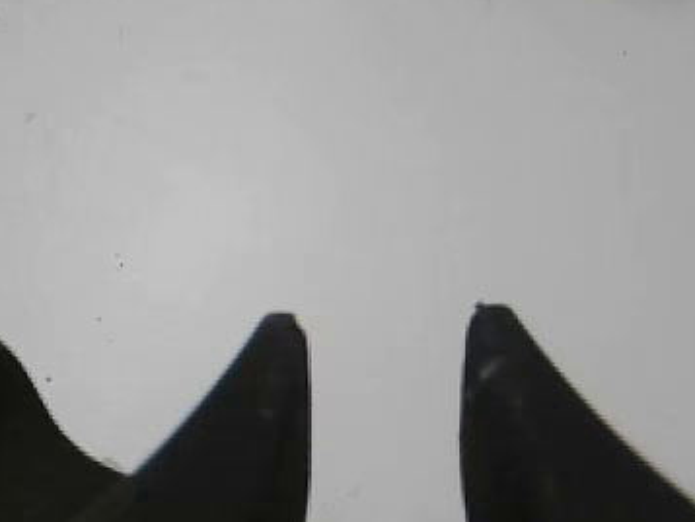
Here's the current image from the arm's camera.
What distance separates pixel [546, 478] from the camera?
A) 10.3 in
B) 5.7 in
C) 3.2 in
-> C
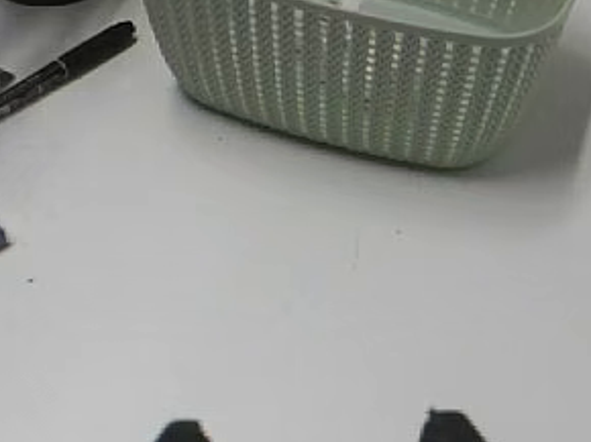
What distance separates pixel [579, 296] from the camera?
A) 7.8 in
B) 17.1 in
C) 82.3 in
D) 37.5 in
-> B
